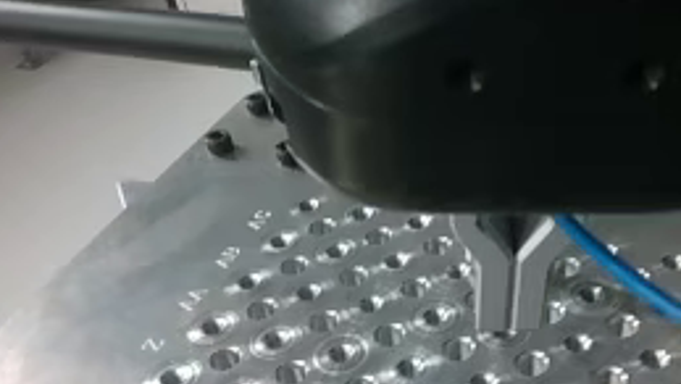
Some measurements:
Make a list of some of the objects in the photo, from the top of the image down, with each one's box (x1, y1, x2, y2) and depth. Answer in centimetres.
black bolt: [245, 92, 271, 118], 32.0 cm
black bolt: [205, 129, 234, 158], 29.8 cm

